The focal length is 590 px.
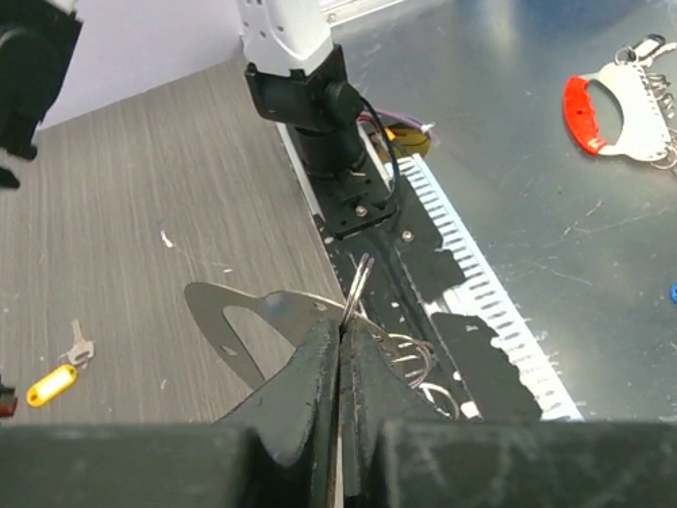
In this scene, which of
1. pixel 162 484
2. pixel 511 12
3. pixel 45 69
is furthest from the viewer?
pixel 511 12

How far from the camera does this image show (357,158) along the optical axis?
59.7 centimetres

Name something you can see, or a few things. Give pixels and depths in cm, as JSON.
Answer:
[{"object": "yellow-headed key", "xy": [50, 384], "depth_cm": 53.1}]

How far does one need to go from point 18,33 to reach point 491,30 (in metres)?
0.595

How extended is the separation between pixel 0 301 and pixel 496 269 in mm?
504

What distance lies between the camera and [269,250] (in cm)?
57.9

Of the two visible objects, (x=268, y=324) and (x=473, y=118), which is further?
(x=473, y=118)

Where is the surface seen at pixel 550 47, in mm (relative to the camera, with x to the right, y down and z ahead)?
(247, -239, 676)

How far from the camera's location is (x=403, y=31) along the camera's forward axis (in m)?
0.754

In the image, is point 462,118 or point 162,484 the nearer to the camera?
point 162,484

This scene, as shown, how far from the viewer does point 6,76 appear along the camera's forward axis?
253 millimetres

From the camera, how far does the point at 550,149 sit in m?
0.581

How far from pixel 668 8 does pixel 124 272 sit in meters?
0.679

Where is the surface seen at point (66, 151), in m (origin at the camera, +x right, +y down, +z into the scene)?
(-0.346, -0.130, 0.749)

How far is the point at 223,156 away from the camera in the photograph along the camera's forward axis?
681mm

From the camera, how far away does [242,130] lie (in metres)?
0.701

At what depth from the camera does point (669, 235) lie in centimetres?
49.5

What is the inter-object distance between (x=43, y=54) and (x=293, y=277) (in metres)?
0.322
